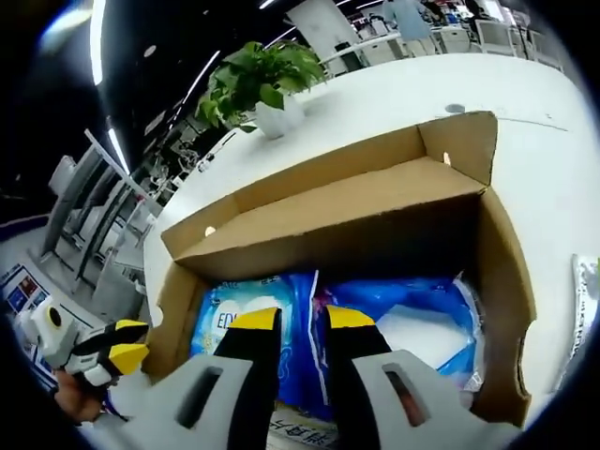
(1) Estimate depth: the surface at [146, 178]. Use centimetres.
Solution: 405.6 centimetres
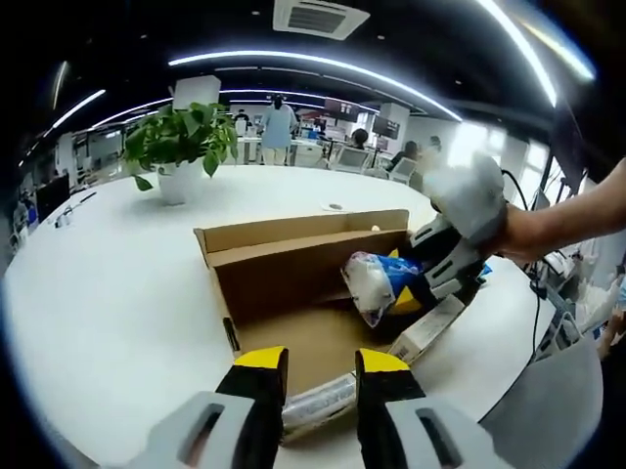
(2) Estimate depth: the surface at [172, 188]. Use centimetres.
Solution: 43.8 centimetres
